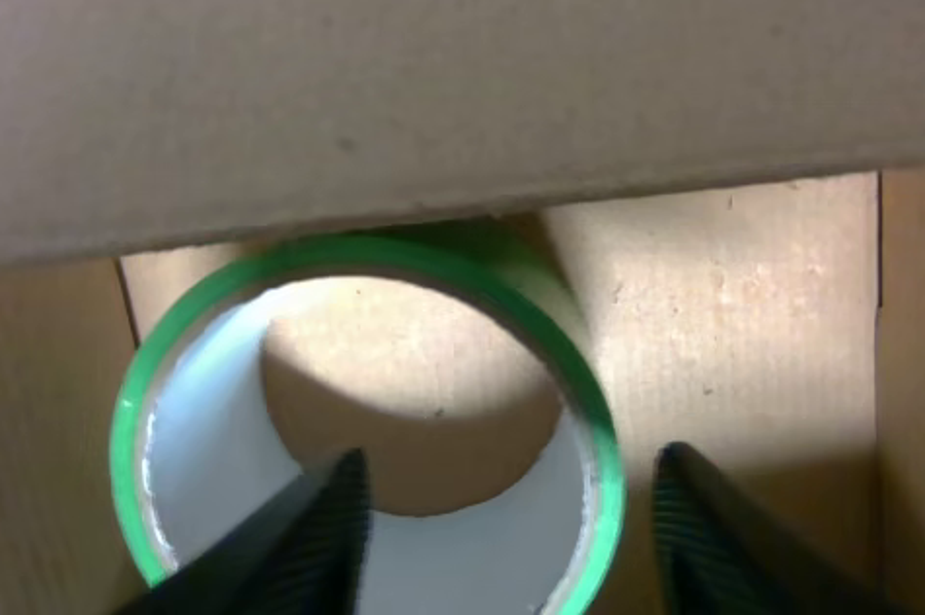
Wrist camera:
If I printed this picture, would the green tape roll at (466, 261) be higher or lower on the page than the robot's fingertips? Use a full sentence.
In the picture, the green tape roll at (466, 261) appears higher than the robot's fingertips.
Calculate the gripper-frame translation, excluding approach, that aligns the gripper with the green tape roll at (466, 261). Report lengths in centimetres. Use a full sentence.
Along its own axes, the gripper should go toward the green tape roll at (466, 261) by 1 centimeter left and 3 centimeters up.
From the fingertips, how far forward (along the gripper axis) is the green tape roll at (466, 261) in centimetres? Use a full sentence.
In the gripper's forward direction, the gap from the tips to the green tape roll at (466, 261) measures 2 centimeters.
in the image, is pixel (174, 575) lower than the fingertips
Yes.
